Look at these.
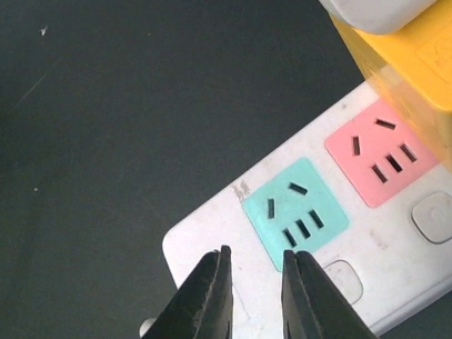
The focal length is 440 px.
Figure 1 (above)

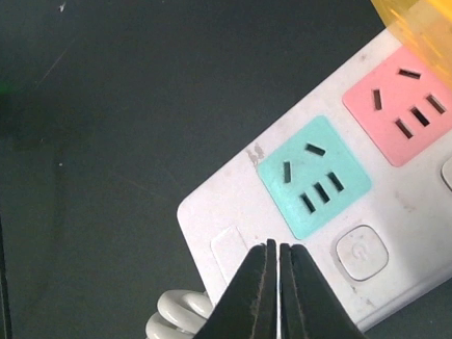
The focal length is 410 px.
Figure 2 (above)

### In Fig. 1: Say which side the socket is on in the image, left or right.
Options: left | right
right

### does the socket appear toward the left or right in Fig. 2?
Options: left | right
right

